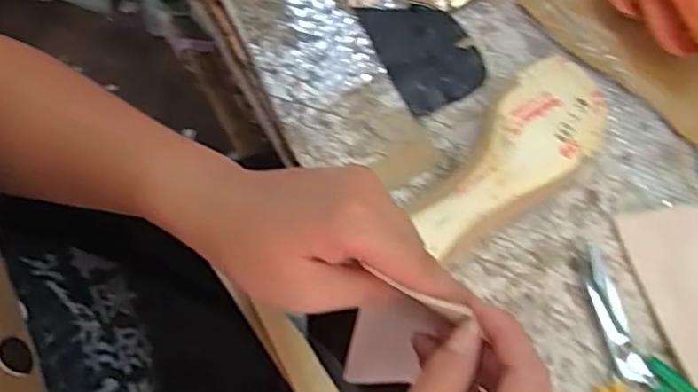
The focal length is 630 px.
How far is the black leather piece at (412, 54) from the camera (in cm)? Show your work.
Edge pixels: (366, 8), (429, 115)
Actual span ≈ 10.4 cm
Span in pixels = √((429 − 366)² + (115 − 8)²) = 124 px
Depth = focal length × actual span ÷ span in pixels = 630 × 10.4 ÷ 124 = 52.8 cm
